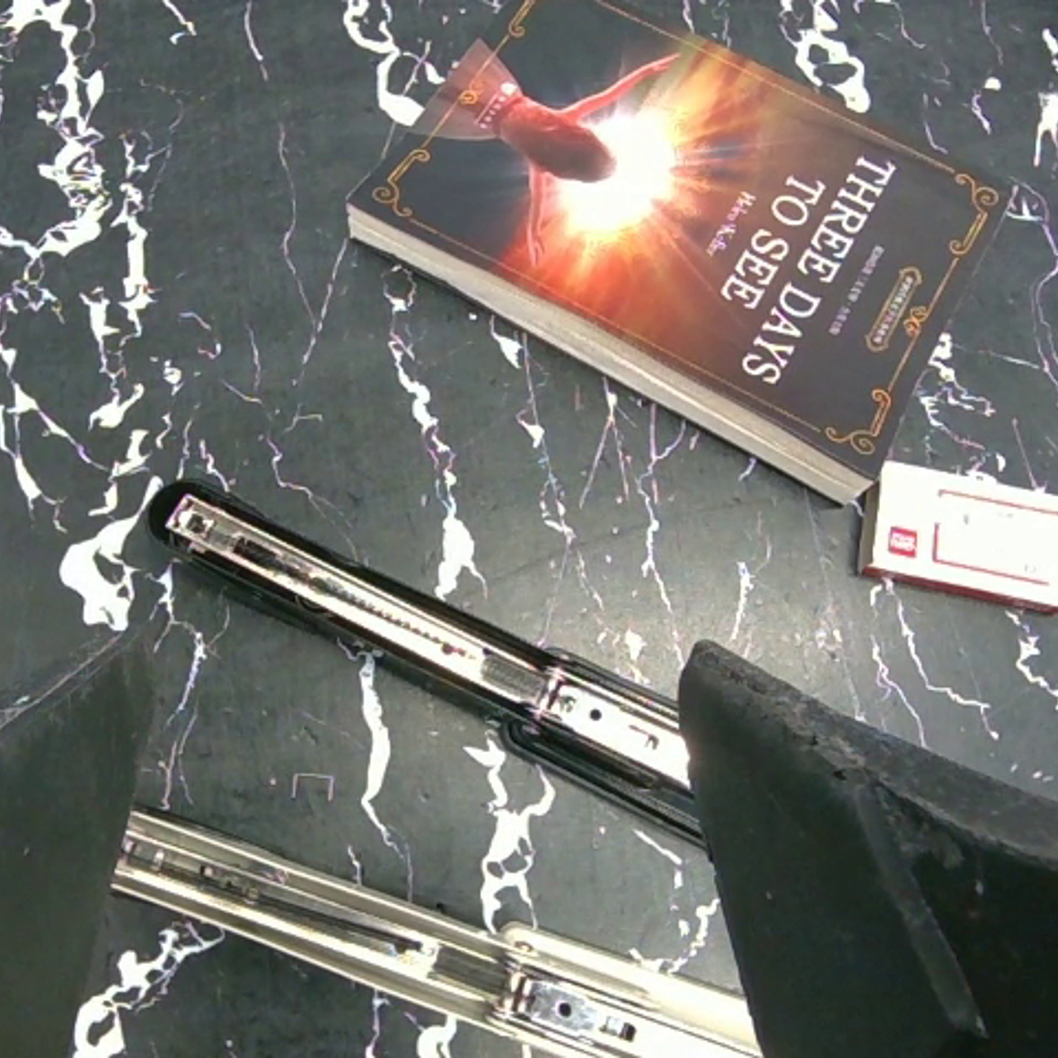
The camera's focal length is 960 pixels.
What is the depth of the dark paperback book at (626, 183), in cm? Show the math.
Actual size: about 20.7 cm
Edge pixels: (442, 84), (931, 347)
Apparent size = sqrt((931 - 442)^2 + (347 - 84)^2) = 555 px
Distance = focal length * actual size / apparent size = 960 * 20.7 / 555 = 35.8 cm
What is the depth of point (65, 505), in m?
0.343
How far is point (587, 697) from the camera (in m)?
0.294
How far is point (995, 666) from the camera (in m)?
0.319
